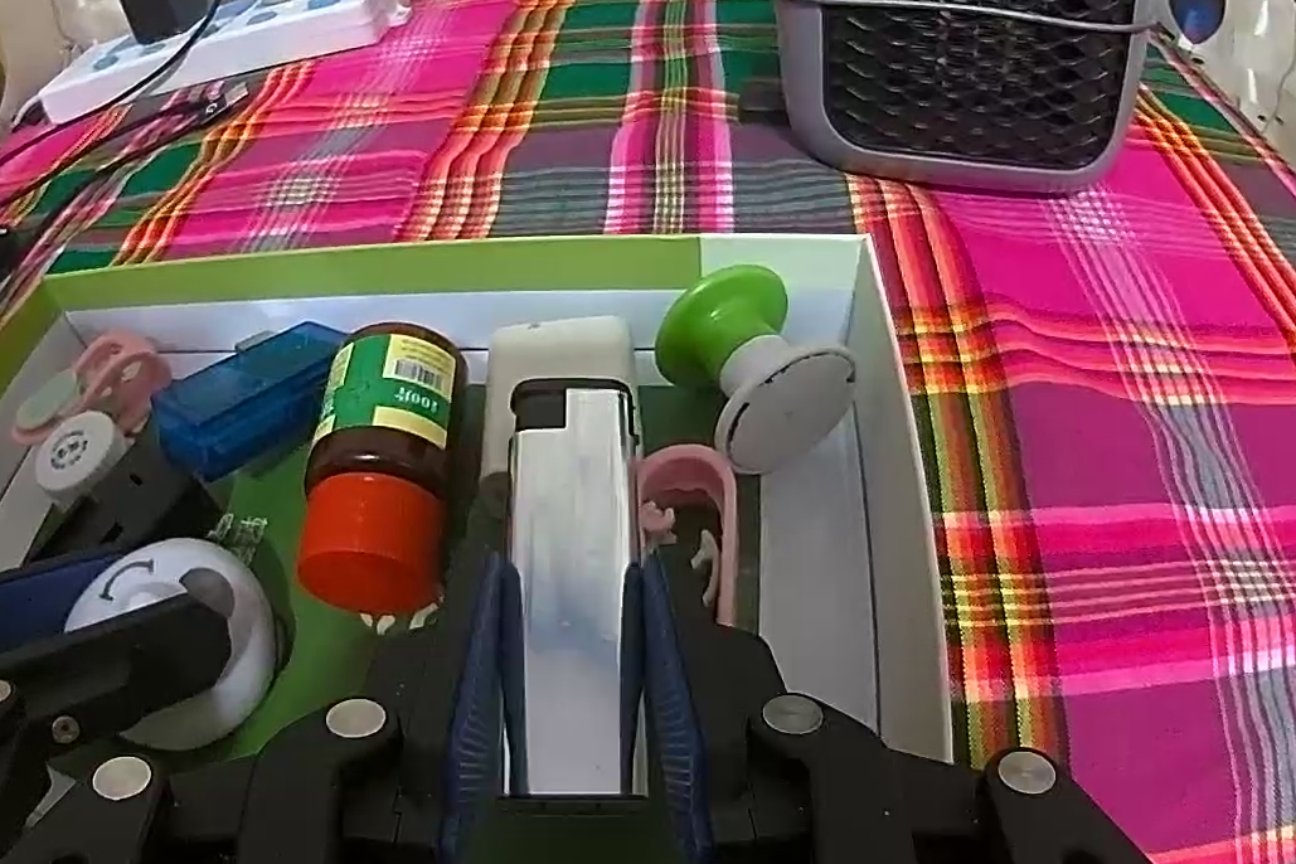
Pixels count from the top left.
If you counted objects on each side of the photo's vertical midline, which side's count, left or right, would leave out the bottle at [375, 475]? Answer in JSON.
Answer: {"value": "right"}
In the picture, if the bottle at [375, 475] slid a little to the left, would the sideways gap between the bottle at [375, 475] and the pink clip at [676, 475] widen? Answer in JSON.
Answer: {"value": "yes"}
